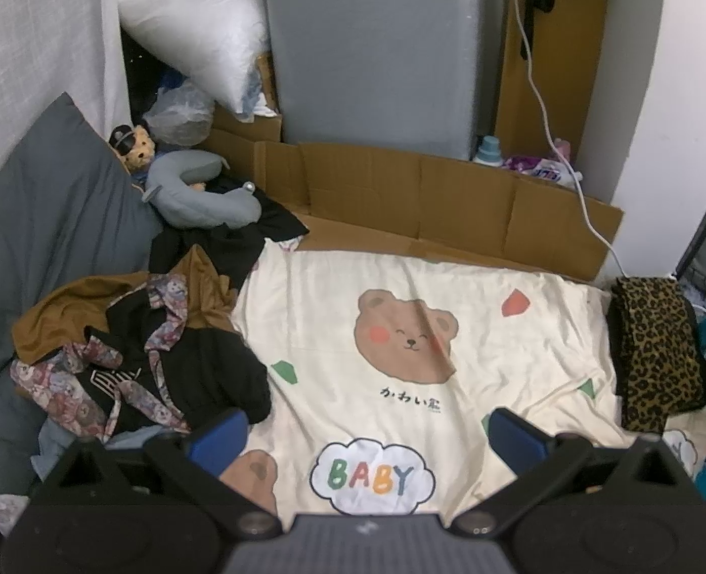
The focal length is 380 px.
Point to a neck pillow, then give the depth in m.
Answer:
(191, 195), 0.732 m

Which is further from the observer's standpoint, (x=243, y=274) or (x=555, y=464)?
(x=243, y=274)

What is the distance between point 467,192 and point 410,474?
1.905ft

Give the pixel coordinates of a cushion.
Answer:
(42, 230)

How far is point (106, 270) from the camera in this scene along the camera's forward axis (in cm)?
65.3

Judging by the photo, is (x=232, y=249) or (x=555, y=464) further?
(x=232, y=249)

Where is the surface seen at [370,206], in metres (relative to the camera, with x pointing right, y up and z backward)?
(0.043, 0.199, -0.906)

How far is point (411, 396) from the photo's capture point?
59.2 centimetres

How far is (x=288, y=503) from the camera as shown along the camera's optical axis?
47.5cm

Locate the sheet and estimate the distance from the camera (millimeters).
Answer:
(472, 290), 747 millimeters

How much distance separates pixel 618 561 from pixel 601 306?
0.810 m

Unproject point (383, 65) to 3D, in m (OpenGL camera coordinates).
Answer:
(0.059, 0.471, -0.683)

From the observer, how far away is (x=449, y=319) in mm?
698

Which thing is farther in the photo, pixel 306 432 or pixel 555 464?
pixel 306 432

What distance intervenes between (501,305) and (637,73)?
1.886ft

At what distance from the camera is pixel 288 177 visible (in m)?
0.937

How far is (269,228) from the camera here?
0.875 metres

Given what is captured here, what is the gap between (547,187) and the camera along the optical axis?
0.662m

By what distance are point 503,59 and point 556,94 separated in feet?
0.537

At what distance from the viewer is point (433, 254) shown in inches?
33.89
